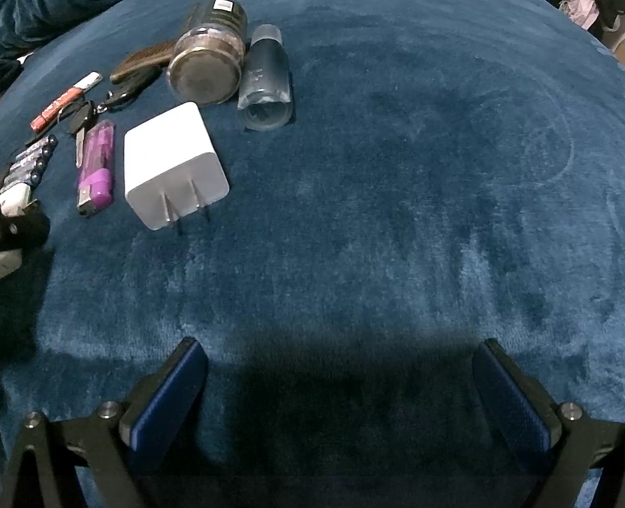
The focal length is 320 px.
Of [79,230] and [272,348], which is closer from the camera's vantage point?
[272,348]

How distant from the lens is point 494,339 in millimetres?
87

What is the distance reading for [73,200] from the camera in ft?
0.472

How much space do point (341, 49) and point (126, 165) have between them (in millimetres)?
153

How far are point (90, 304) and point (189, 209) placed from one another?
2.46 inches

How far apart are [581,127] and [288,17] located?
24.5 cm

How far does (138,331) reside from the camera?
10.6cm

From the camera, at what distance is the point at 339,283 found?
10.8 centimetres

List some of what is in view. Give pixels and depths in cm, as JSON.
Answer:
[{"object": "dark bottle", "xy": [264, 80], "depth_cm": 13.9}, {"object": "white charger", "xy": [172, 172], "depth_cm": 11.0}, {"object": "jar", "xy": [208, 62], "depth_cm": 14.0}]

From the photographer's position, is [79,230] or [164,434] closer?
[164,434]

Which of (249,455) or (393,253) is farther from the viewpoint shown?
(393,253)

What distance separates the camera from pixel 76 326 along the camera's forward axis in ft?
0.353

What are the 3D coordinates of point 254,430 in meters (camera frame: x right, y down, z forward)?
(-0.020, 0.057, 0.089)

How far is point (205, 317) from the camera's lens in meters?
0.107

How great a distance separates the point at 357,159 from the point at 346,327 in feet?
0.237

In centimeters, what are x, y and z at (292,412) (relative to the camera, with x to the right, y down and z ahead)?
(-0.7, 5.0, 9.1)

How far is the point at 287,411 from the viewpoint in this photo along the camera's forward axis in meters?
0.091

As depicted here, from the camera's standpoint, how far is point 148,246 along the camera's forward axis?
4.80 inches
